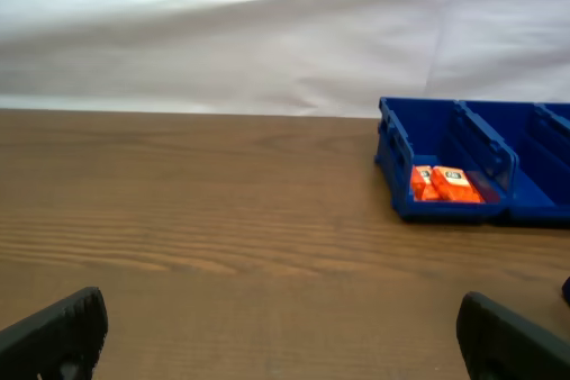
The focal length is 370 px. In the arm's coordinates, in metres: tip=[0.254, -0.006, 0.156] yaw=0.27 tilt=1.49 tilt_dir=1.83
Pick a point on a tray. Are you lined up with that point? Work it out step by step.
Tray: at (507, 205)
Spot straight below the gripper: below the image
Gap right in the image ≈ 0.213 m
Gap up in the image ≈ 0.233 m
Image right, in the arm's axes = (cos(yaw), sin(yaw)) = (cos(0.27), sin(0.27)) = (0.964, 0.267)
Image up, in the arm's axes = (-sin(yaw), cos(yaw)) = (-0.267, 0.964)
Move = gap right · image right + gap up · image up = 0.213 · (0.964, 0.267) + 0.233 · (-0.267, 0.964) = (0.143, 0.281) m
Goal = tip + move = (0.254, -0.006) + (0.143, 0.281) = (0.397, 0.275) m
Distance to move = √(0.143² + 0.281²) = 0.315 m
Lined up (within 0.02 m)? 0.315 ≥ 0.02, so no
